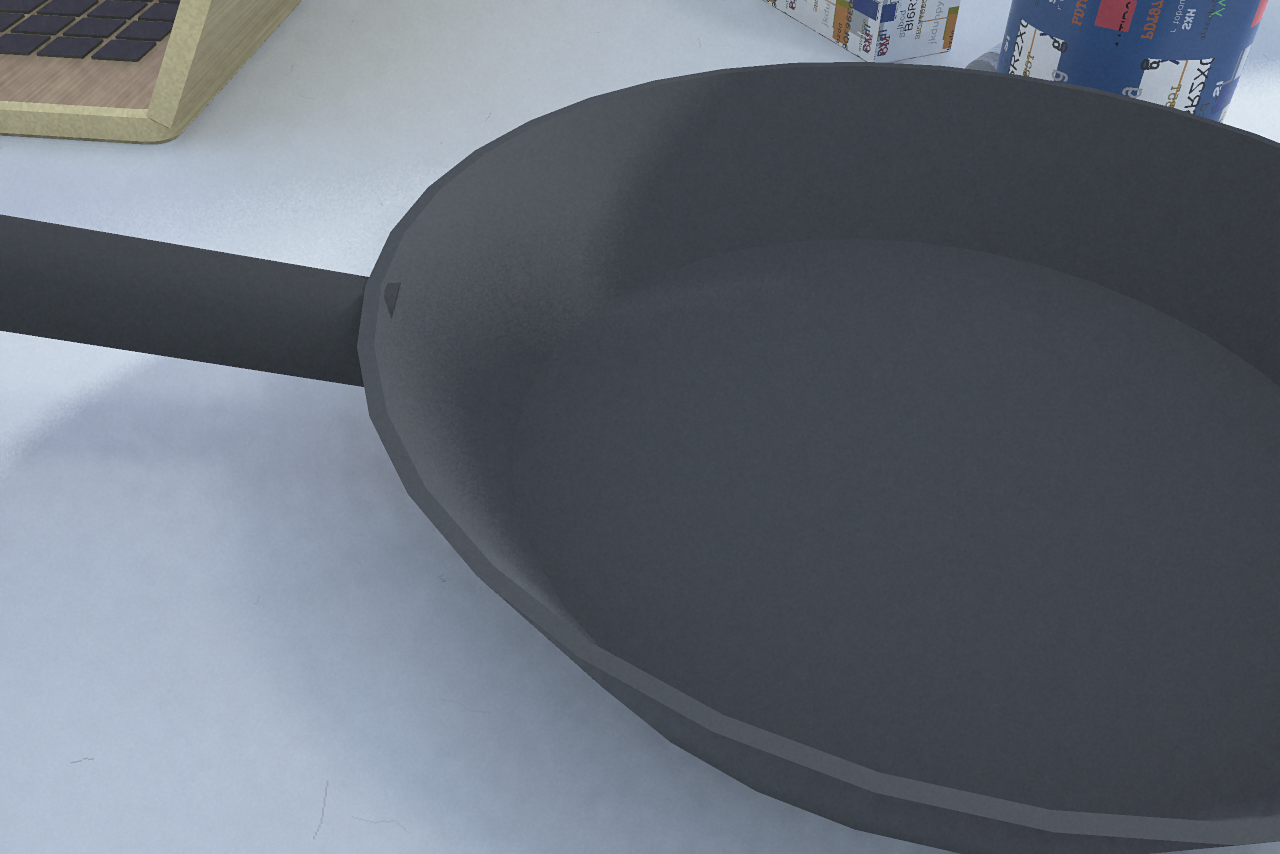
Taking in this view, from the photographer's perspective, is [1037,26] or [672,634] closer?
[672,634]

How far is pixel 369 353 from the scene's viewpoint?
0.204 metres

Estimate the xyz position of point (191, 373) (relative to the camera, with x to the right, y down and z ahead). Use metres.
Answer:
(-0.107, -0.013, 0.273)

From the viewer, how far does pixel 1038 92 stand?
0.312 metres

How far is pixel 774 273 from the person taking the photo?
0.308 m

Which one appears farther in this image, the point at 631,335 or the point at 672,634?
the point at 631,335

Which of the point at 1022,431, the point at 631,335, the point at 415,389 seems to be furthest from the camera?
the point at 631,335

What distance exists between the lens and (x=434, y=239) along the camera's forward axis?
0.809 ft

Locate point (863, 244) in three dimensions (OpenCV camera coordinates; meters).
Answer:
(0.063, -0.052, 0.322)

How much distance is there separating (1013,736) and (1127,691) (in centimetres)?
2.5

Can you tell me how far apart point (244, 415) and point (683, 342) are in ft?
0.344

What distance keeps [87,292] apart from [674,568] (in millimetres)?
121

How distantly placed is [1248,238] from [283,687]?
250mm

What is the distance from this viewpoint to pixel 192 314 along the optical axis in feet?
0.700

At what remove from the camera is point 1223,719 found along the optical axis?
7.79 inches

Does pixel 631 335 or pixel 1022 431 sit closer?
pixel 1022 431

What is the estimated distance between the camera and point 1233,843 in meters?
0.134

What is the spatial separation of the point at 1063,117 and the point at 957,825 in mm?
224

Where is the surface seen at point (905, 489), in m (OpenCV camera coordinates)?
(0.056, 0.013, 0.242)

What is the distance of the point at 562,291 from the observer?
283mm

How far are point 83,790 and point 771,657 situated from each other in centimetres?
11.7

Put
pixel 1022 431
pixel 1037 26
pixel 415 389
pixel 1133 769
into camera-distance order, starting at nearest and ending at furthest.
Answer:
pixel 1133 769
pixel 415 389
pixel 1022 431
pixel 1037 26

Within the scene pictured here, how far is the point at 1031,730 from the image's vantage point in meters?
0.195
